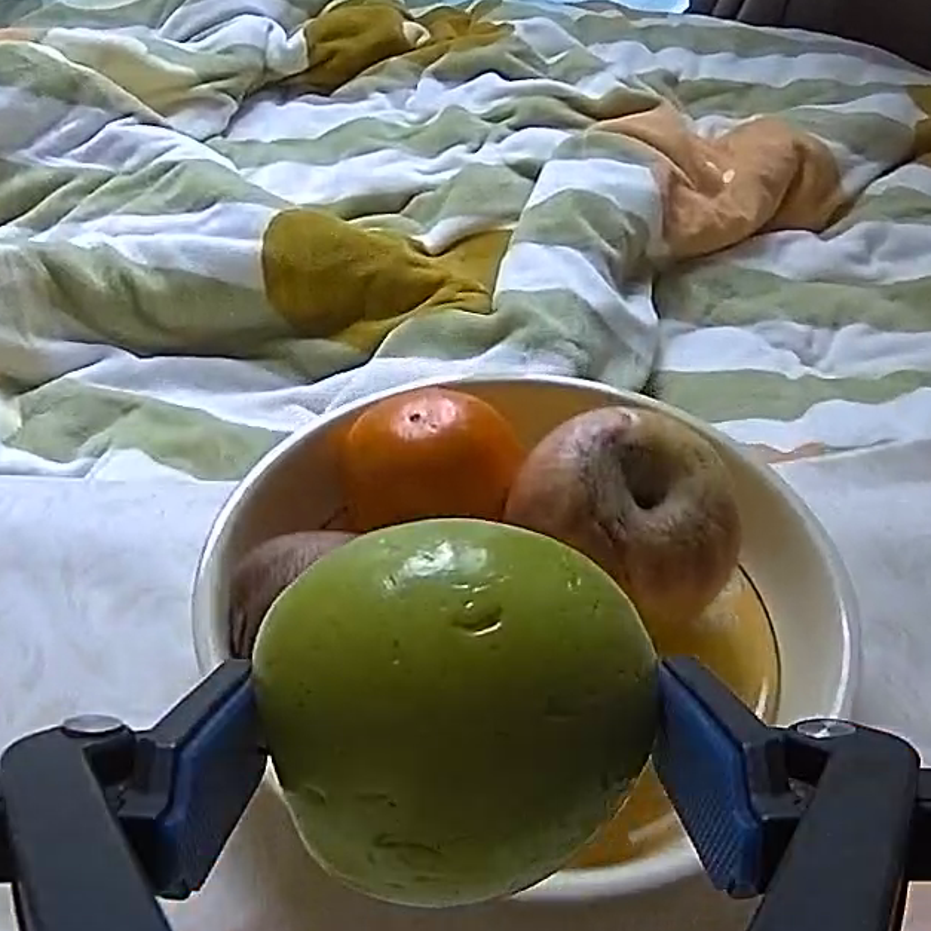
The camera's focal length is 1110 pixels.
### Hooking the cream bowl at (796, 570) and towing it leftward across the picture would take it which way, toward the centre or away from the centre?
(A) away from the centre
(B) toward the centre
B

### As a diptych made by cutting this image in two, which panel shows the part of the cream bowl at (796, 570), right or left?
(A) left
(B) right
B

